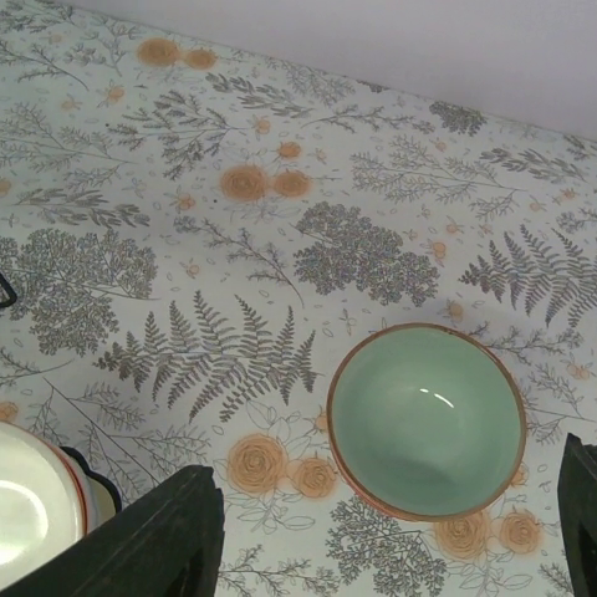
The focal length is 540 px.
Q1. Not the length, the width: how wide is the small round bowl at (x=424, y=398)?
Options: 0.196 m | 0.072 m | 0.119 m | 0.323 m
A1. 0.119 m

